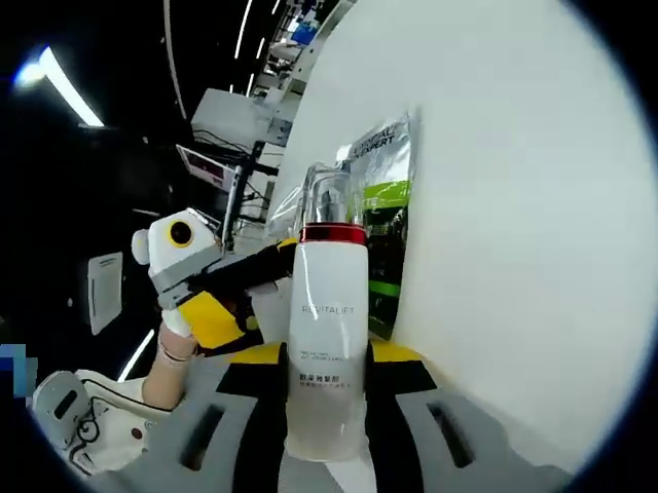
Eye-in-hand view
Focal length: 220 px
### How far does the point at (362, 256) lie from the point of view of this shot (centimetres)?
Around 10.1 centimetres.

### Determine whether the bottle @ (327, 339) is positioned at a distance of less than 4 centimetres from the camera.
Nope.

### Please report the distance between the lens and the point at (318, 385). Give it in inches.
Around 3.3 inches.

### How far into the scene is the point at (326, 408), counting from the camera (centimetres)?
Around 8.1 centimetres.

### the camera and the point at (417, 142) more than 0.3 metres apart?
Nope.

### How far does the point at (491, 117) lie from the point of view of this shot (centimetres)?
Around 7.7 centimetres.

